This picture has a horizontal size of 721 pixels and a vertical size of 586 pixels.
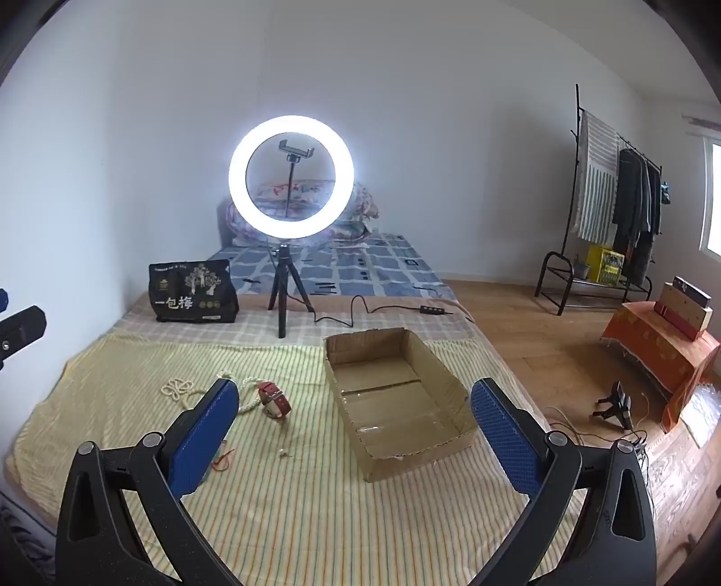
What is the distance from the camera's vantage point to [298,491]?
10.83 inches

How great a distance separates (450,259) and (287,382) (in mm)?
1707

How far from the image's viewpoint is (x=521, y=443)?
6.6 cm

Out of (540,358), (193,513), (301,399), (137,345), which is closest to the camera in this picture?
(193,513)

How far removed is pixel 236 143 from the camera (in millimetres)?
1263

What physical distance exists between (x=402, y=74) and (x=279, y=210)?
122.5 cm

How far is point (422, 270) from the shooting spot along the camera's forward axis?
1131mm

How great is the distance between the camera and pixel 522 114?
1395 millimetres

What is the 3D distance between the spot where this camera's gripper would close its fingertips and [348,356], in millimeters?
382

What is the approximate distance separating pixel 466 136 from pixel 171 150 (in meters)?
1.698

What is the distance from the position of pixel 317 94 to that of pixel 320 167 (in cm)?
50.8

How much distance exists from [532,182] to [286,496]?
2244 mm

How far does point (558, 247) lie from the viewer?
6.010 feet

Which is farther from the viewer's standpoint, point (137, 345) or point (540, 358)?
point (540, 358)

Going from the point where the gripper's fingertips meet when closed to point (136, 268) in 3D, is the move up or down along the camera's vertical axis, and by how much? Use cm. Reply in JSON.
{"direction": "up", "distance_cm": 12.9}

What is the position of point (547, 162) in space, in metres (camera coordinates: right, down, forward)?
(1.462, -1.047, 1.536)

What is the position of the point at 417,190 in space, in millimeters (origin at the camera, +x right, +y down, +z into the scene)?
(409, -718, 1689)

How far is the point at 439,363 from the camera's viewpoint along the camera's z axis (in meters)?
0.432

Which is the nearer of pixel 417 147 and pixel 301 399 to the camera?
pixel 301 399

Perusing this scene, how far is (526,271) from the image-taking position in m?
1.929

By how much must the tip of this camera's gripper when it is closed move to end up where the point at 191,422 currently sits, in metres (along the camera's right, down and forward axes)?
(-0.054, 0.003, -0.057)

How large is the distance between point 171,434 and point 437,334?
2.043 ft

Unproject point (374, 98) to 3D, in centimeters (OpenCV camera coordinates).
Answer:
(12.1, -127.1, 141.4)

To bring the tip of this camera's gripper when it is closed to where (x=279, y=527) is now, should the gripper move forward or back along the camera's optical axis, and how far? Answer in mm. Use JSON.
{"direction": "forward", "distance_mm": 96}

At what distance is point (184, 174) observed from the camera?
83.5 centimetres

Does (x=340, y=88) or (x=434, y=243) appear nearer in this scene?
(x=340, y=88)

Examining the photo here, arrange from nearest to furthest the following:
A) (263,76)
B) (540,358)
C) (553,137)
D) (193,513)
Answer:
(193,513) < (540,358) < (263,76) < (553,137)
